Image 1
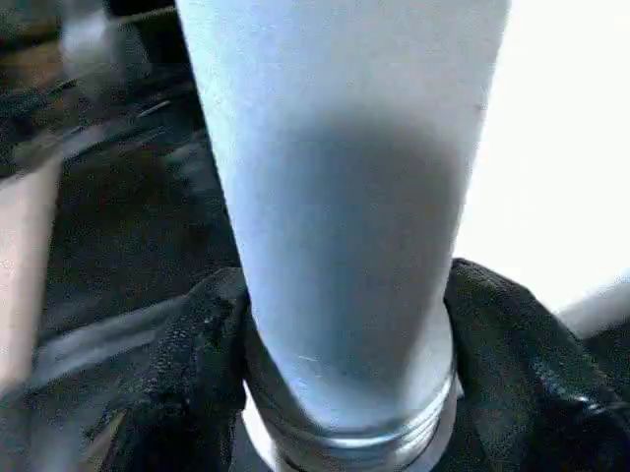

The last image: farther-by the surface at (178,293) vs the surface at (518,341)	11.7 centimetres
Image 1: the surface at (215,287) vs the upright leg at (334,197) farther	the surface at (215,287)
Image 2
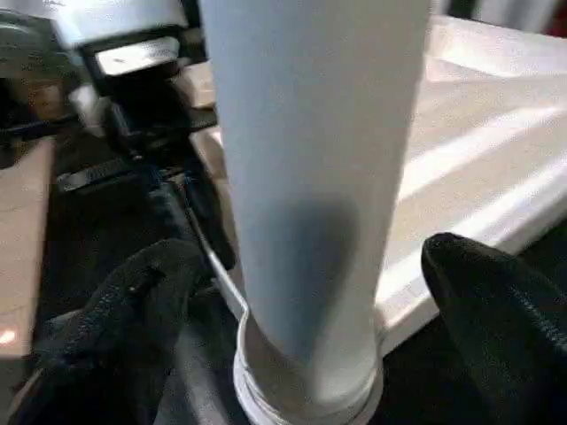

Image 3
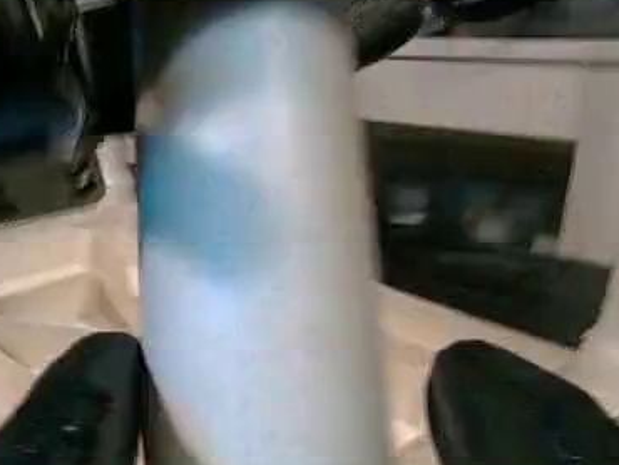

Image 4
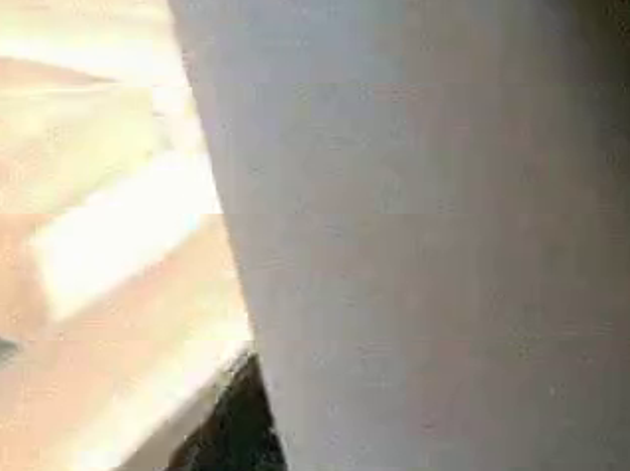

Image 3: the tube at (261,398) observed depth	8.3 centimetres
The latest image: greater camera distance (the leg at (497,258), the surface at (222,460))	the surface at (222,460)
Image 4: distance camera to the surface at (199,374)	22.1 centimetres
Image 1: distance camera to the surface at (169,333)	7.1 centimetres
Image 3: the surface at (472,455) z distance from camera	8.6 centimetres
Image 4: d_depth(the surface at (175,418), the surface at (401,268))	16.0 centimetres
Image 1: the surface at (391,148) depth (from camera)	4.7 centimetres
